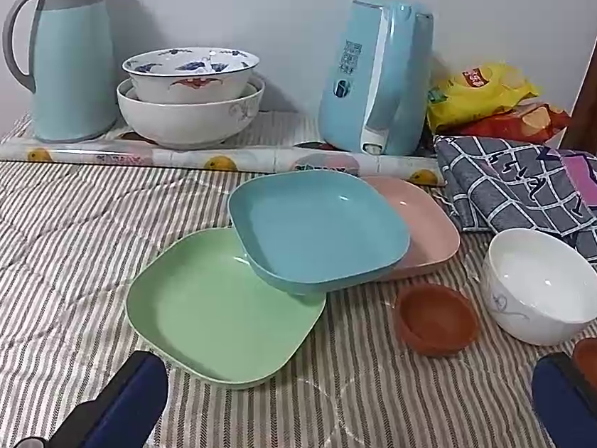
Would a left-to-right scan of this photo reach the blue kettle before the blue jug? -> No.
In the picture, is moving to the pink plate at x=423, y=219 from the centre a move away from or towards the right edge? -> Towards.
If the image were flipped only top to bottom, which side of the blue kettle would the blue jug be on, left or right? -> Left.
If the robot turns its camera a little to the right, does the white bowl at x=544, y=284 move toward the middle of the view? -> Yes.
